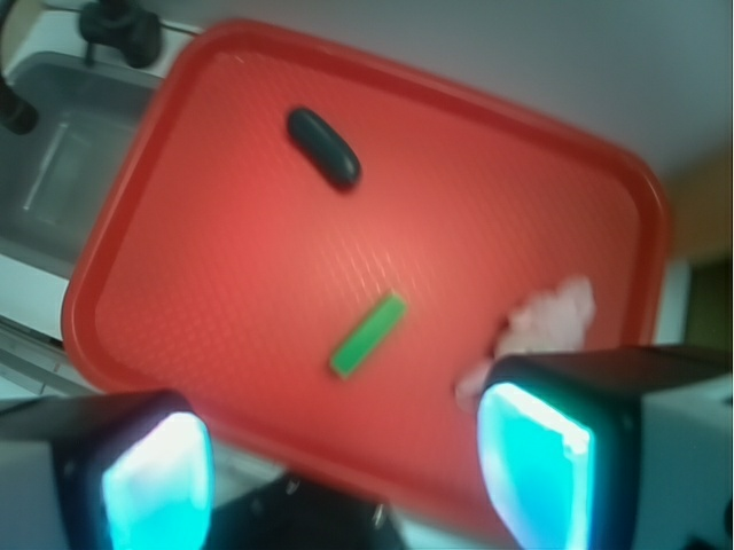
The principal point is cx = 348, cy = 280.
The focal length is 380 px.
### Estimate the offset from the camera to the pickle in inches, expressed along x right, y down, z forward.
(-0.7, -3.8, 10.7)

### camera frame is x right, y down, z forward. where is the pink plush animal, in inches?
(5.4, 1.1, 10.0)

